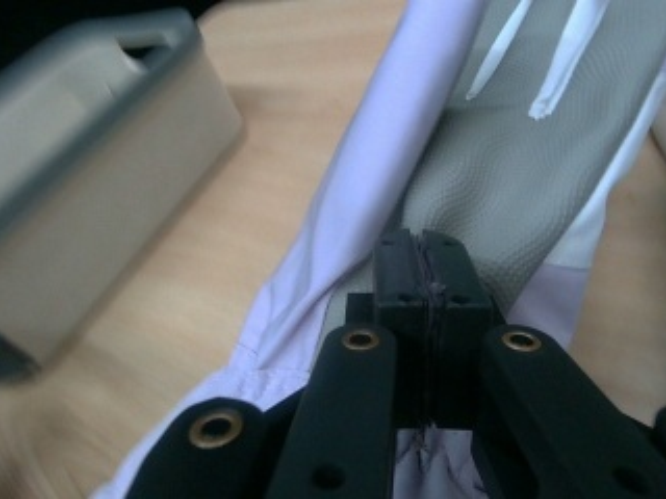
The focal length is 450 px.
If you measured from the camera, would point (40, 344) or point (471, 202) be closer?
=> point (471, 202)
Could you check which is nearer to the camera, point (286, 134) or point (560, 408)?
=> point (560, 408)
Report the depth value at point (100, 82). Give it in cm. Leave out the unit.
=> 43.3
Please tell me the depth of point (207, 194) as seen from the camera. Give it in cm. Leave out the unit.
=> 33.8
camera to point (50, 421) distance pls
Give it in cm. Leave out the unit.
=> 25.9
Estimate the distance that separates point (50, 421) and point (100, 82). Give it in cm. Leave out the unit.
=> 31.0
In three-dimensional space, how far apart are point (207, 194) and point (40, 344), in cm? Leave out the unit.
=> 13.9
